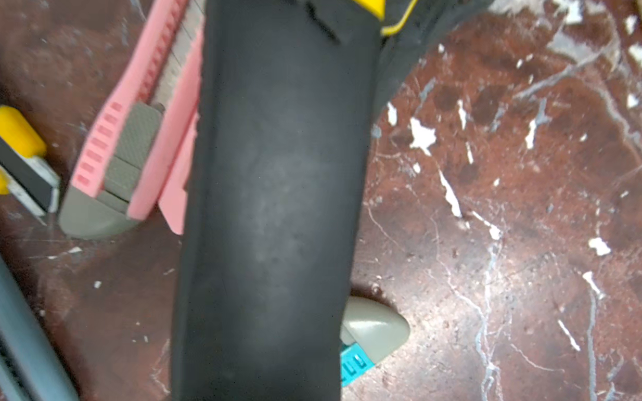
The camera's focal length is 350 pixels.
Let me check the distance from the marble tabletop at [528, 308] to the point at [48, 24]. Report lengths in centimetres.
23
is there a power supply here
no
